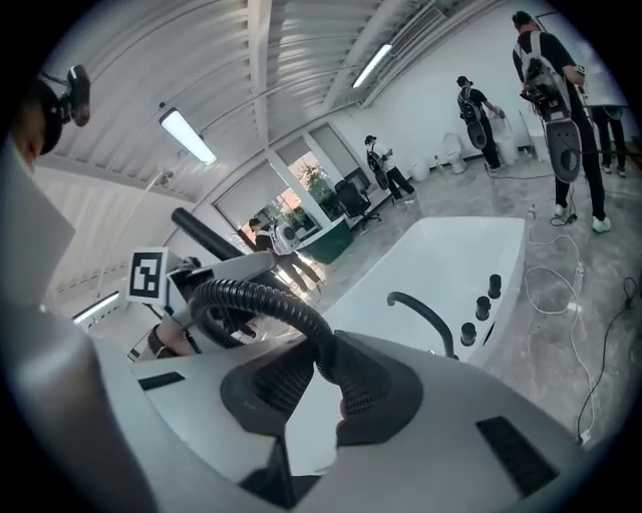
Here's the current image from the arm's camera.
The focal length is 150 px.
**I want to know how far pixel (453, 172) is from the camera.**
244 cm

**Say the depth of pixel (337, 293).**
217 cm

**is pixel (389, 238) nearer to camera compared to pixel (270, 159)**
Yes

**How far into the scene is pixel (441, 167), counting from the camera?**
297 cm

